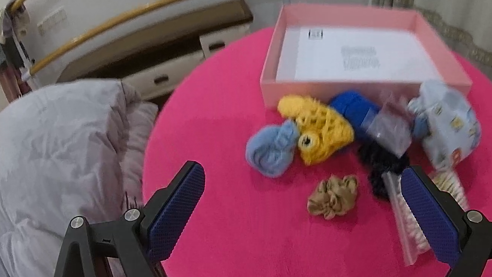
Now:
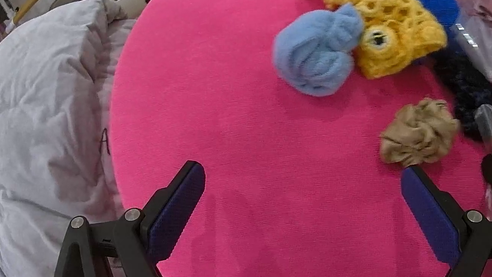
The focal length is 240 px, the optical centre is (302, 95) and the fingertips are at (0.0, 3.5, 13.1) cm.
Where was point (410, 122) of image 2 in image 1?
[321, 190]
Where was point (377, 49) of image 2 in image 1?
[306, 148]
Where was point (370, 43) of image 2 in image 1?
[302, 144]
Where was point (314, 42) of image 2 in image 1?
[265, 147]
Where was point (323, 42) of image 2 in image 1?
[271, 146]
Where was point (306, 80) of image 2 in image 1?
[264, 168]
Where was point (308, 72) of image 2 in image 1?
[264, 163]
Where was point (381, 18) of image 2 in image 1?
[309, 127]
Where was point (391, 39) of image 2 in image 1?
[314, 140]
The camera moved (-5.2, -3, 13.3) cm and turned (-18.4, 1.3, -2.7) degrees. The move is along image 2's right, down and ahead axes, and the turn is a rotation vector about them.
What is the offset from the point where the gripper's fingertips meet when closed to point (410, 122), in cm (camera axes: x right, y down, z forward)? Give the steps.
Same point in image 1: (321, 190)
Lens distortion: too large to triangulate
Estimated depth ~ 12.4 cm
Right of the camera ~ 6.0 cm
Down from the camera ~ 1.5 cm
Offset = (right, down, depth) - fingertips = (6.0, 1.5, 12.4) - (0.0, 3.5, 13.1) = (6.0, -2.0, -0.7) cm
Between the fingers? no
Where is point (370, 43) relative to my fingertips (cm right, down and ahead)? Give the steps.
Same point in image 1: (302, 144)
Lens distortion: small
With the camera's turn undone = (302, 144) rotated by (18.4, -1.3, 2.7) degrees = (296, 66)
Disparity in x = 296 - 370 = -74 px
Pixels from centre = 296 - 302 = -6 px
Depth = (focal length * move right - pixels from centre * move ahead) / disparity = (240 * (-5.2) - (-6) * 13.3) / (-74) = (-1248 - (-79.8)) / (-74) = -1168.2 / (-74) = 15.8 cm
Right of the camera ~ 4.7 cm
Down from the camera ~ -3.6 cm
Offset = (right, down, depth) - fingertips = (4.7, -3.6, 15.8) - (0.0, 3.5, 13.1) = (4.7, -7.1, 2.7) cm
Between the fingers? no
